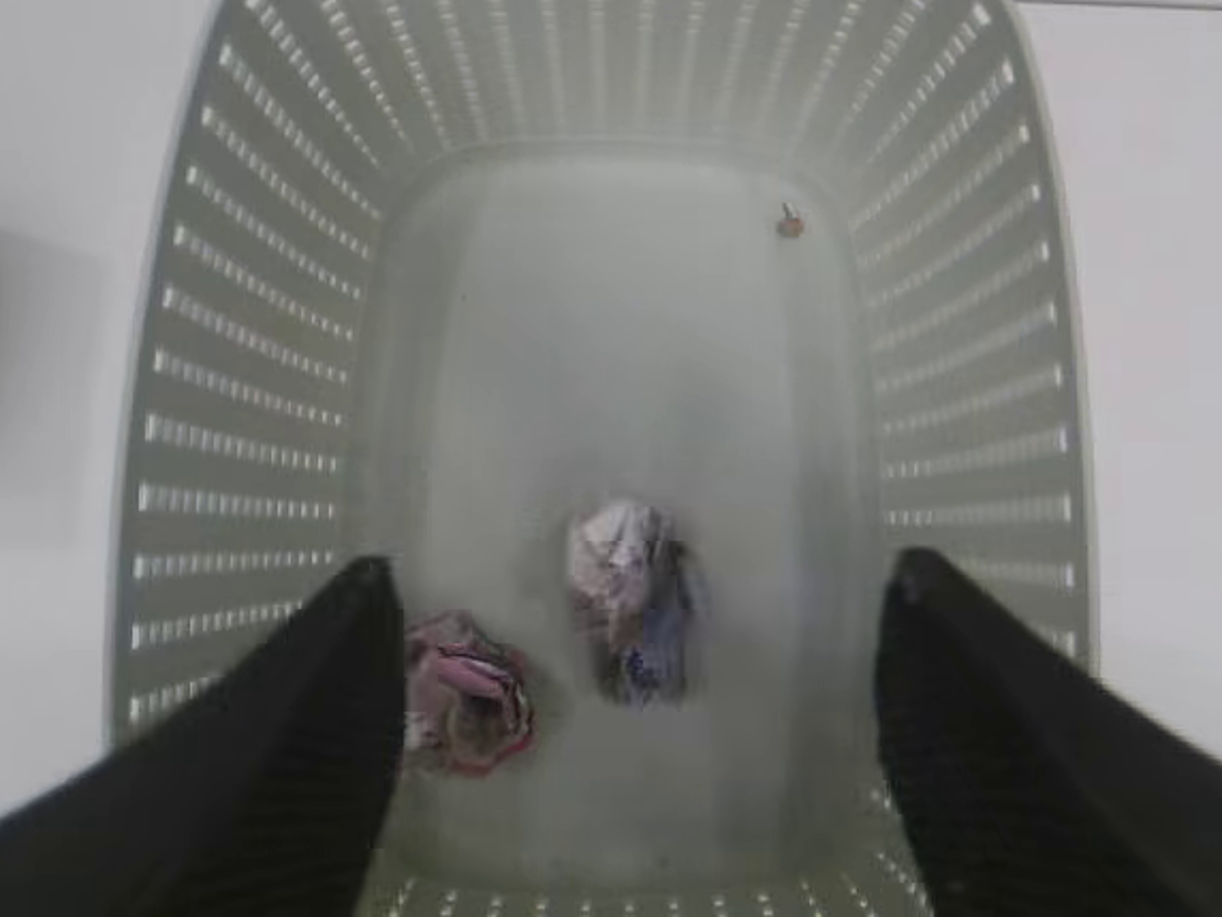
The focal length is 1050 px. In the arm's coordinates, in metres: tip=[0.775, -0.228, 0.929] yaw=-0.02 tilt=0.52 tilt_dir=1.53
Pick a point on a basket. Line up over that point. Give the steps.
Basket: pixel (601, 84)
Spot straight below the gripper: (620, 516)
Error right in the image ≈ -0.004 m
Error up in the image ≈ 0.103 m
Image right, in the arm's axes = (cos(yaw), sin(yaw)) = (cos(-0.02), sin(-0.02)) = (1.000, -0.020)
Image up, in the arm's axes = (-sin(yaw), cos(yaw)) = (0.020, 1.000)
Move = error right × image right + error up × image up = -0.004 × (1.000, -0.020) + 0.103 × (0.020, 1.000) = (-0.002, 0.103) m
Goal = tip + move = (0.775, -0.228) + (-0.002, 0.103) = (0.773, -0.125) m
Distance to move = √((-0.002)² + 0.103²) = 0.103 m
Lined up to begin with (within 0.02 m)? 0.103 ≥ 0.02, so no
